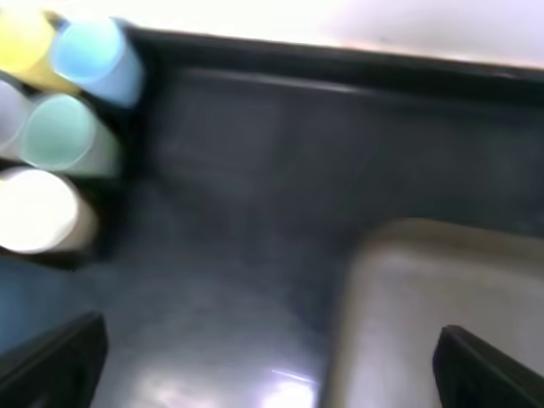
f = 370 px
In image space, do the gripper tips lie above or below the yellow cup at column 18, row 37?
In the image, the gripper tips are below the yellow cup at column 18, row 37.
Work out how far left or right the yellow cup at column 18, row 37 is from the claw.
That's 26.4 centimeters left.
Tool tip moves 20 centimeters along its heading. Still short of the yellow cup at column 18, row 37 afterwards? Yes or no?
Yes.
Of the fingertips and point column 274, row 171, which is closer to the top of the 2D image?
Point column 274, row 171 is nearer the top of the 2D image than the fingertips.
